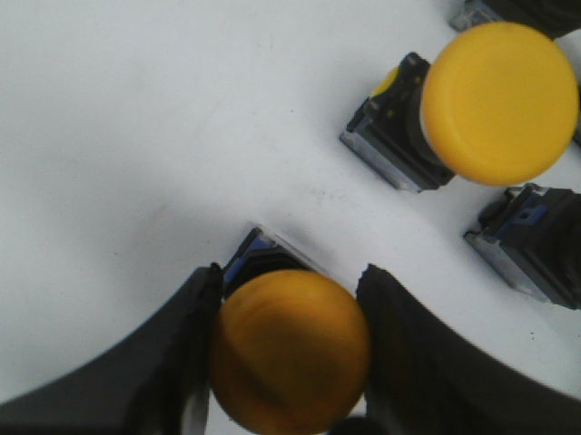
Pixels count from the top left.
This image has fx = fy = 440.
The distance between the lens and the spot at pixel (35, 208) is 16.0 centimeters.
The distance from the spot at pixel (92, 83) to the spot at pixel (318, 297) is 11.9 centimeters.
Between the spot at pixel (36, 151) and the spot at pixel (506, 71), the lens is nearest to the spot at pixel (506, 71).
